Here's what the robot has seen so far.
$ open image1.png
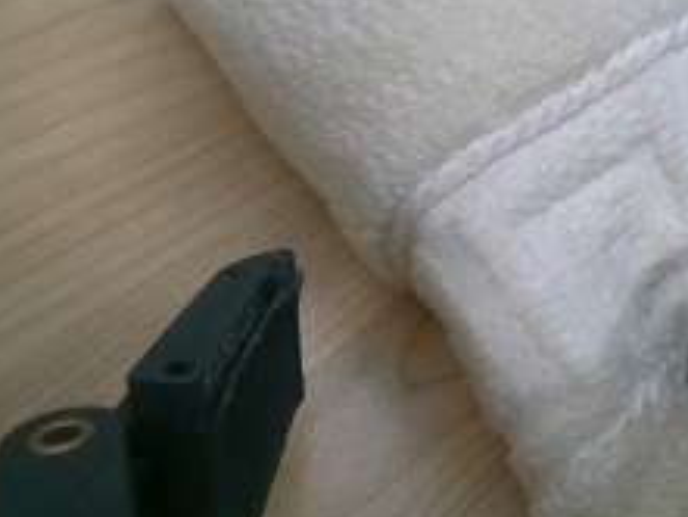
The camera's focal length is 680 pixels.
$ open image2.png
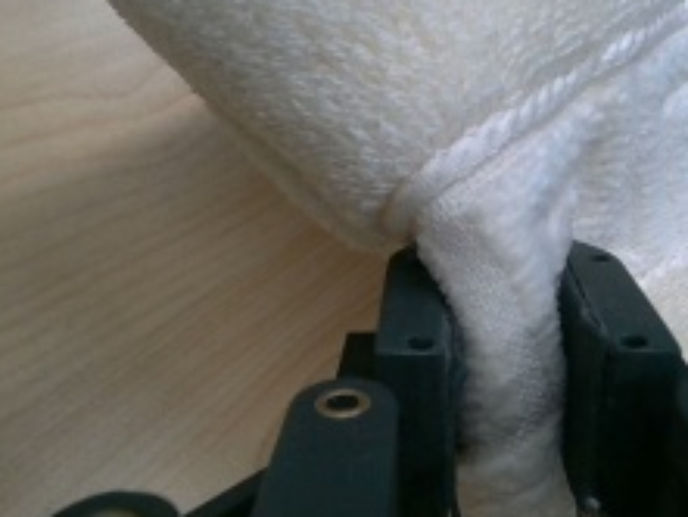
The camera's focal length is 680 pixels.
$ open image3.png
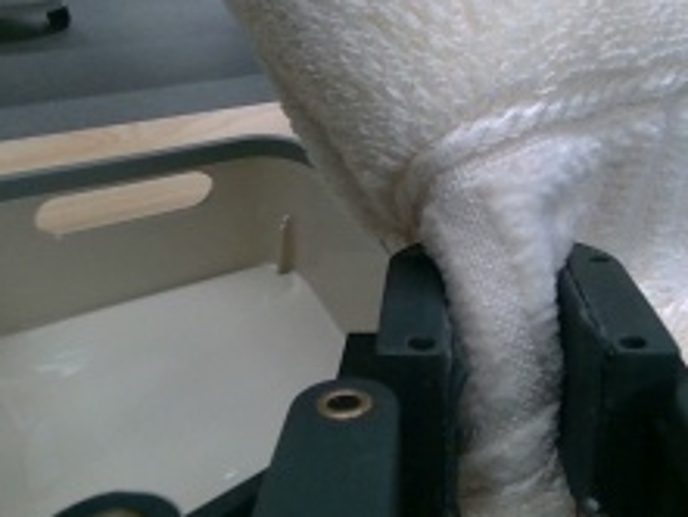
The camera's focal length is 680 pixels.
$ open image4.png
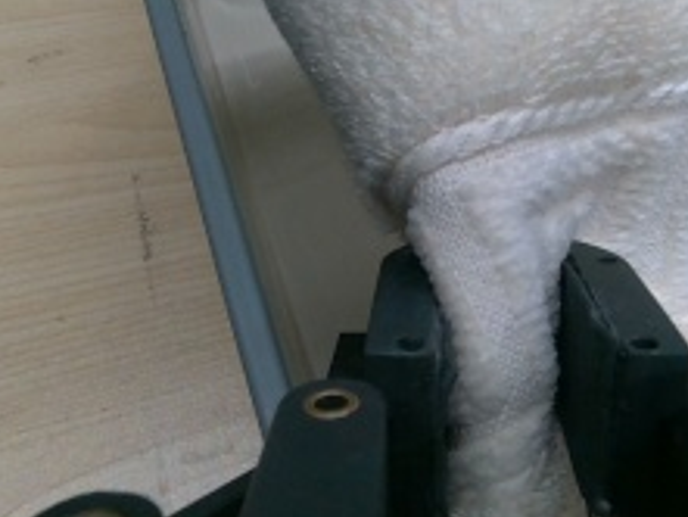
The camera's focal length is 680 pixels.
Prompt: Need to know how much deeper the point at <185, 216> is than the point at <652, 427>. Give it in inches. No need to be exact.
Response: Approximately 5 in

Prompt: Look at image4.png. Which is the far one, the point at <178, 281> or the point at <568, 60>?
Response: The point at <178, 281>

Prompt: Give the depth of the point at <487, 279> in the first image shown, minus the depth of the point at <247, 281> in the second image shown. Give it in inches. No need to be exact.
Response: -4 in

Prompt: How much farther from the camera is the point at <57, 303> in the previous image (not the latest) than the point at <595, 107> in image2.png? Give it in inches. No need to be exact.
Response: 10 in

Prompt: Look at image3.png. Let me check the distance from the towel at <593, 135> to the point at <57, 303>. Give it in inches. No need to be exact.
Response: Approximately 13 in

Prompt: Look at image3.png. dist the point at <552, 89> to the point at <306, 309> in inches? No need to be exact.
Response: Approximately 12 in

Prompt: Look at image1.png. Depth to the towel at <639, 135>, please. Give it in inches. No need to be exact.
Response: Approximately 4 in

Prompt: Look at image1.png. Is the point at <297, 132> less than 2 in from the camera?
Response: Nope

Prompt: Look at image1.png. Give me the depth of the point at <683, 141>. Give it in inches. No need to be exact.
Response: Approximately 4 in

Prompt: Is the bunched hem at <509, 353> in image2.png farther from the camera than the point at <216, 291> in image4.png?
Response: Nope

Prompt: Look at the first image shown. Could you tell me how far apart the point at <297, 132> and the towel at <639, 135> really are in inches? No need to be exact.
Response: Approximately 2 in

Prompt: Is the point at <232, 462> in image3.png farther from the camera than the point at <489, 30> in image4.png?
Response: Yep

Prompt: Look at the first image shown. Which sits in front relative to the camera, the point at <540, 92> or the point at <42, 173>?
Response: The point at <540, 92>

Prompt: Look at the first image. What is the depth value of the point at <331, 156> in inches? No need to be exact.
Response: Approximately 4 in

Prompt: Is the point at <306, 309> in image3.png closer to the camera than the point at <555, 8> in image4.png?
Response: Nope

